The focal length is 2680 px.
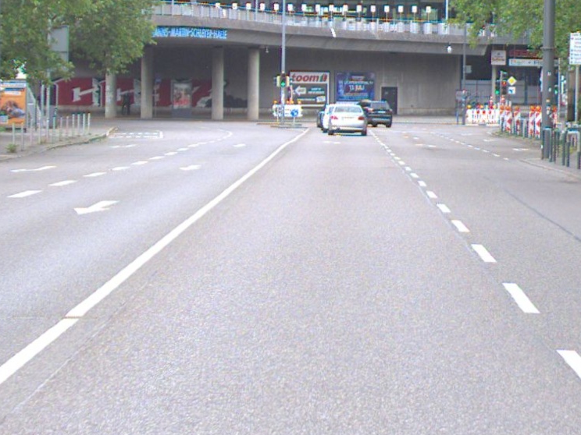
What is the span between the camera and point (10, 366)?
1537cm

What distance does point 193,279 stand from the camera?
22653 millimetres

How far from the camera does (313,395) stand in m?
14.1

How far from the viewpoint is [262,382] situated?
14570 millimetres

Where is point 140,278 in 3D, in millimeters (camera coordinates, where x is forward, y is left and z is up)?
(22649, 1268, -513)

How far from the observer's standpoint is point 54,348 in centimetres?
1652

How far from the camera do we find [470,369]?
50.8 feet

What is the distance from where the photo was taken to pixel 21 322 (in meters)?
18.3

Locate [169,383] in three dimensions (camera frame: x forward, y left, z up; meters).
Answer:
(14.45, 0.65, -0.89)

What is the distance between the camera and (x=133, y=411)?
13.1 m

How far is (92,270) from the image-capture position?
23.7 m

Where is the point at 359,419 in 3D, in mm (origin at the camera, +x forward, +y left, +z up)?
(12874, -331, -963)
